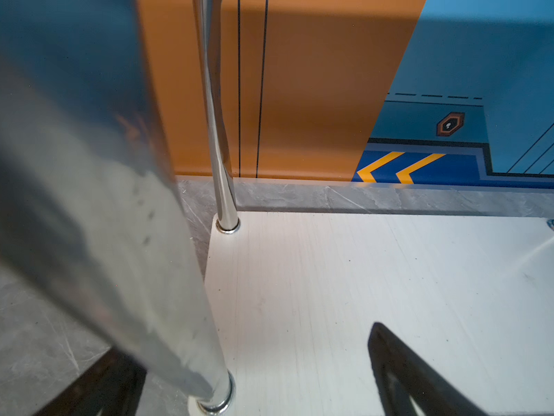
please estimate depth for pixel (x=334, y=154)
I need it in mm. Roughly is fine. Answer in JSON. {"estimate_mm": 460}
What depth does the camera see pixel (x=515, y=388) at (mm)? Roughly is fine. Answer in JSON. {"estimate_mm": 218}
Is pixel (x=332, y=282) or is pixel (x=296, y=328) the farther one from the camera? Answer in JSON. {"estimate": "pixel (x=332, y=282)"}
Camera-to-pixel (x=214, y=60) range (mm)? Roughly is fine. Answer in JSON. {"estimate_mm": 152}
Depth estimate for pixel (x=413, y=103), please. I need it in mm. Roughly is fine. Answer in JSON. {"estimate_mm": 402}
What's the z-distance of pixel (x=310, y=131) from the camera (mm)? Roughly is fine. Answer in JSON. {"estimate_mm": 422}
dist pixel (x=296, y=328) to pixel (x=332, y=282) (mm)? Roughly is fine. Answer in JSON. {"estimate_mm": 62}
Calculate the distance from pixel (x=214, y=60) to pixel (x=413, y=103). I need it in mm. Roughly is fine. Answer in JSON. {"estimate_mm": 373}
